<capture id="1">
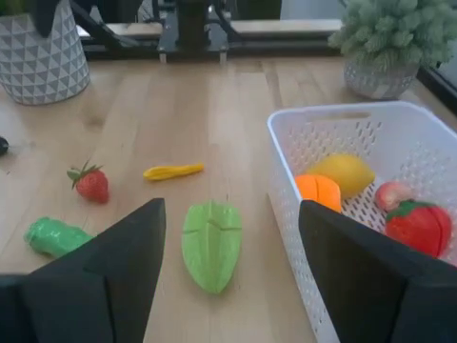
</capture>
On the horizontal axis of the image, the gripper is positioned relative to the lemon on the left.
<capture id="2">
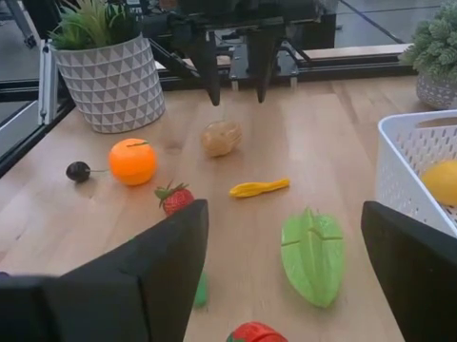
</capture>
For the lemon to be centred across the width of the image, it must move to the left.
